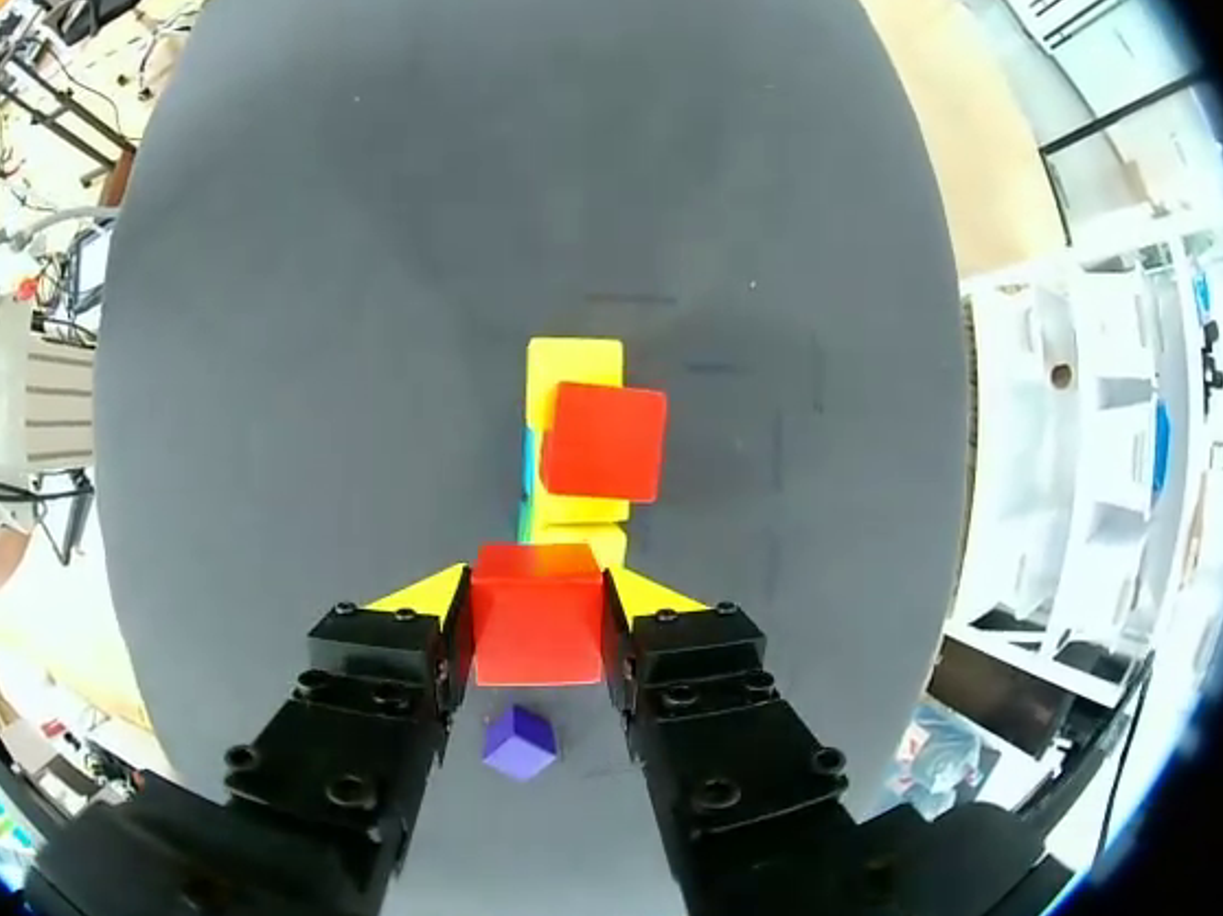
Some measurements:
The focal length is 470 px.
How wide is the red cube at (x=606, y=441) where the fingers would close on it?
It's about 3.1 centimetres across.
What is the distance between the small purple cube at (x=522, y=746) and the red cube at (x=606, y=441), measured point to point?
About 19.5 centimetres.
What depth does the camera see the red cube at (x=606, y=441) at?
The depth is 11.8 centimetres.
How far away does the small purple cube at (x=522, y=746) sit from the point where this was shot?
The camera is 19.9 centimetres from the small purple cube at (x=522, y=746).
